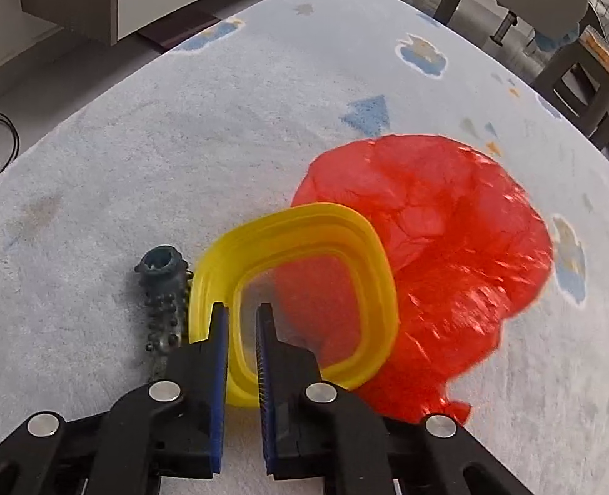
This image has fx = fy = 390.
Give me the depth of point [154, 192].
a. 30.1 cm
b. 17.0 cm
b. 17.0 cm

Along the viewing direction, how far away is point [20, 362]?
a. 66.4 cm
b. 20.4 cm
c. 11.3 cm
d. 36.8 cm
c. 11.3 cm

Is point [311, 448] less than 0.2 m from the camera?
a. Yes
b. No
a. Yes

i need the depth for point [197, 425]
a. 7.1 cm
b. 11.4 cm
a. 7.1 cm

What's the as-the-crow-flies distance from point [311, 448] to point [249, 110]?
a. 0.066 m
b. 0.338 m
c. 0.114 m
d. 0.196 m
d. 0.196 m

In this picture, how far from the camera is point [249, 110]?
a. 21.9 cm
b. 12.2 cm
a. 21.9 cm

